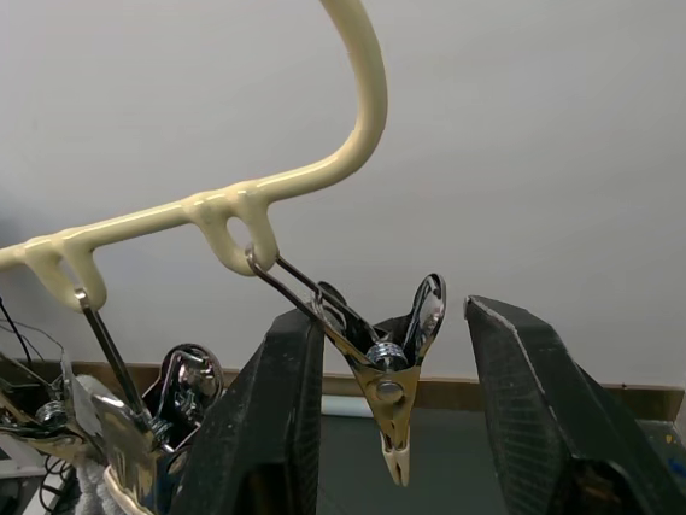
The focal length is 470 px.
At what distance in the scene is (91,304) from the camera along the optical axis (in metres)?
0.112

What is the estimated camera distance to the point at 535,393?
68 mm

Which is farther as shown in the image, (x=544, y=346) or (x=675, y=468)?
(x=675, y=468)

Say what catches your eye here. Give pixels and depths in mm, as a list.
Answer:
- empty metal clip [393,391]: 110 mm

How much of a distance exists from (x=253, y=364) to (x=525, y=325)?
4.6 centimetres

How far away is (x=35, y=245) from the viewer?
104 millimetres

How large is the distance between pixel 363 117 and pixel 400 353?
5.2 centimetres

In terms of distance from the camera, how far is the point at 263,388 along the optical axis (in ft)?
0.230

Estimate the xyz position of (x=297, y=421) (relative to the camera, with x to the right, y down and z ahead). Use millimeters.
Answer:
(-6, 23, 65)

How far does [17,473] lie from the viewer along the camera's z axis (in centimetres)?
103.5

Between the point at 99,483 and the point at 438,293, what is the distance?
0.102 meters

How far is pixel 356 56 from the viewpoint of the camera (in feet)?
0.255

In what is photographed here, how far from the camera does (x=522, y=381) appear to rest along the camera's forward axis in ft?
0.237

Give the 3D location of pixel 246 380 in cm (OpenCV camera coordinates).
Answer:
(-1.5, 1.9, 7.3)

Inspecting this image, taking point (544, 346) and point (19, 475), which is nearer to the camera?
point (544, 346)

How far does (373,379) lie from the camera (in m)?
0.109
